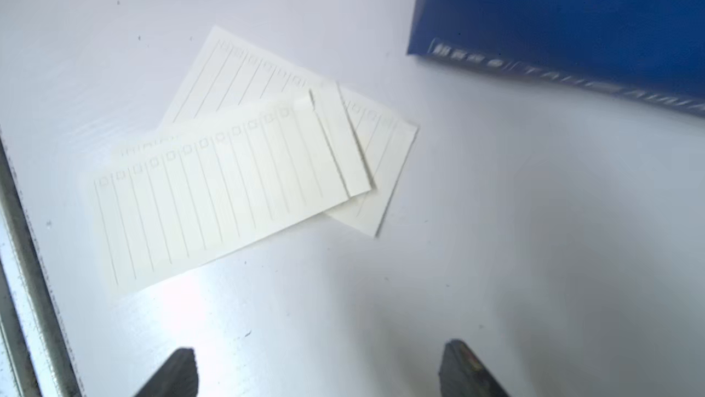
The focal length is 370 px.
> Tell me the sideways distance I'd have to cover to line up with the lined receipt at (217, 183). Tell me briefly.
Approximately 0.055 m left.
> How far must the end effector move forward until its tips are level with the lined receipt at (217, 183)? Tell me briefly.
0.117 m ahead.
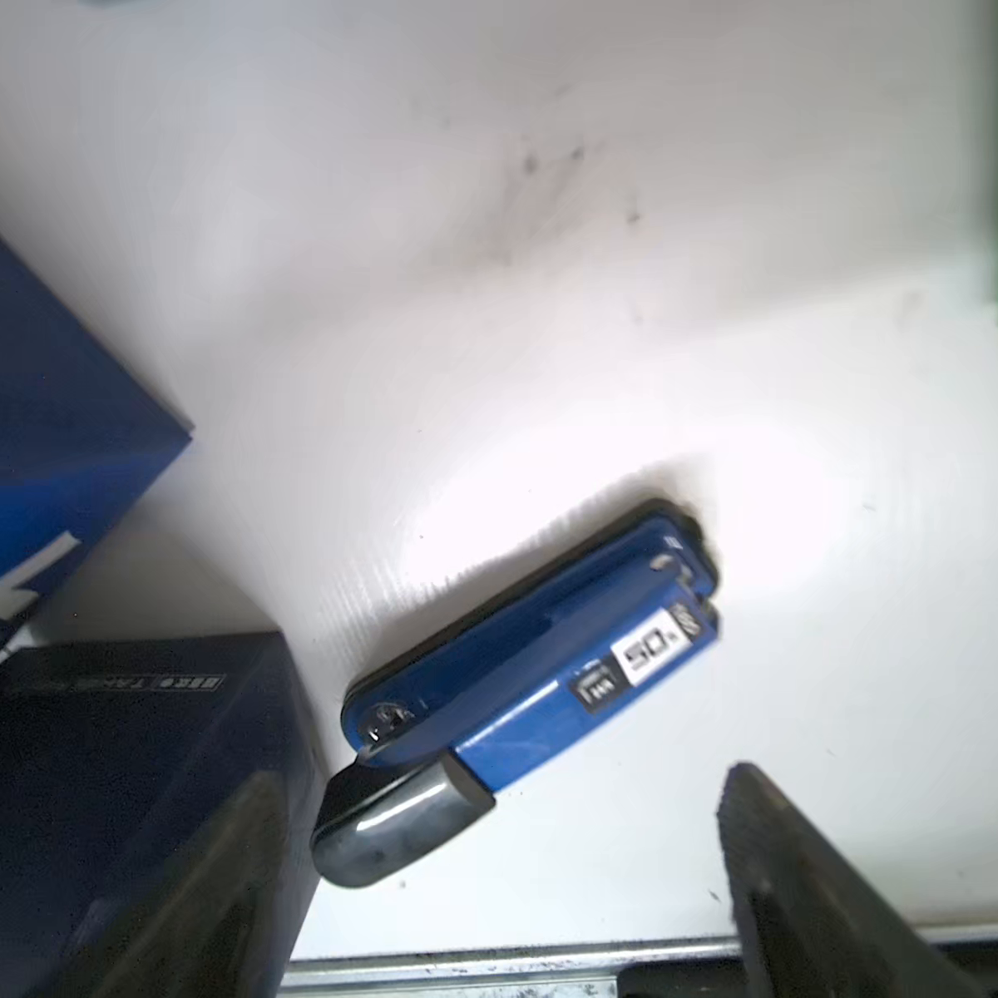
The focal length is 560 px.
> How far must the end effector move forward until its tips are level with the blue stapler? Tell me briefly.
0.065 m ahead.
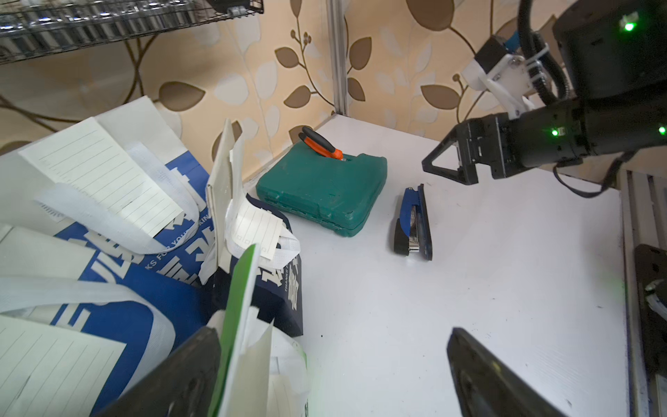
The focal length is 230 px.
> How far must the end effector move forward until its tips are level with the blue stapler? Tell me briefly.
0.286 m ahead.
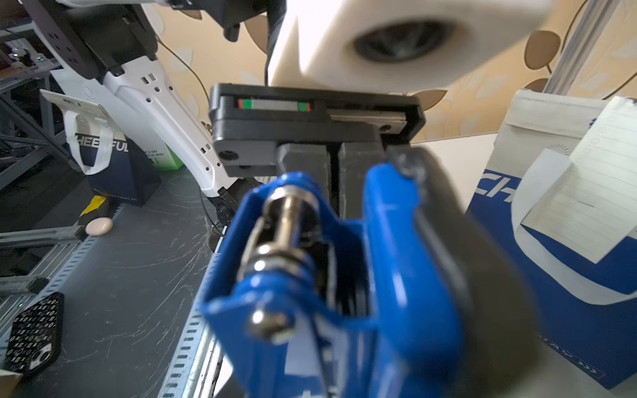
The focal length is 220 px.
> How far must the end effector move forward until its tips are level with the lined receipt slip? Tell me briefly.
0.147 m ahead.
